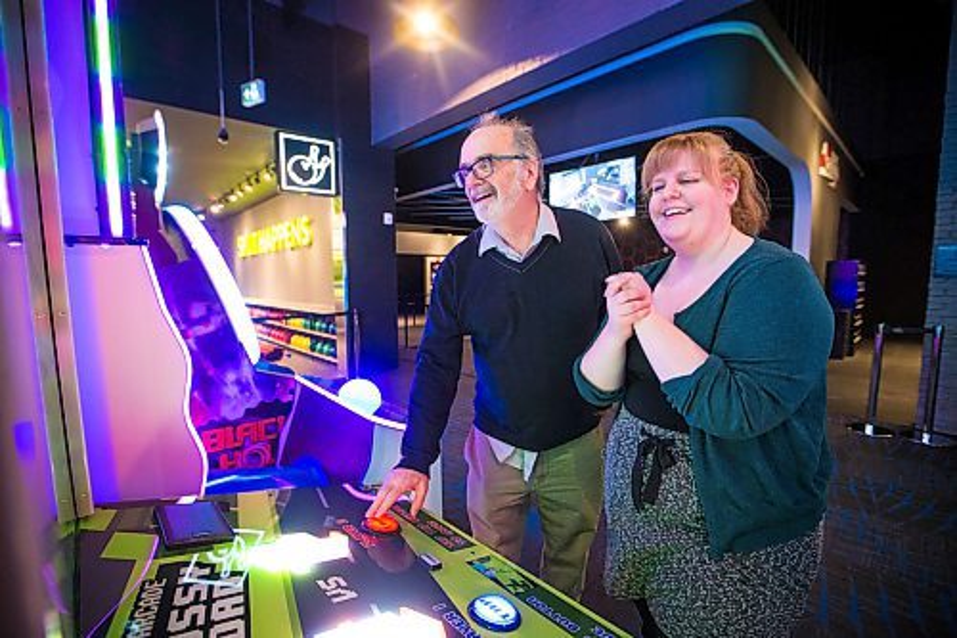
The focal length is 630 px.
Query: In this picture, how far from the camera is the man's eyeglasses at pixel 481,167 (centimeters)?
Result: 135
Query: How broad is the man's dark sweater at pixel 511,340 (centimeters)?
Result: 46
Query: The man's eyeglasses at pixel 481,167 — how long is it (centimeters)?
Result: 16
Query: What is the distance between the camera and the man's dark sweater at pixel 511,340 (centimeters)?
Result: 139
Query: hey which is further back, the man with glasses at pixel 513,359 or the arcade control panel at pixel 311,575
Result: man with glasses
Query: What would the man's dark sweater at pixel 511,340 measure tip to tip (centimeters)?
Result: 67
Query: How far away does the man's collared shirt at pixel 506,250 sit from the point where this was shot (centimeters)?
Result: 142
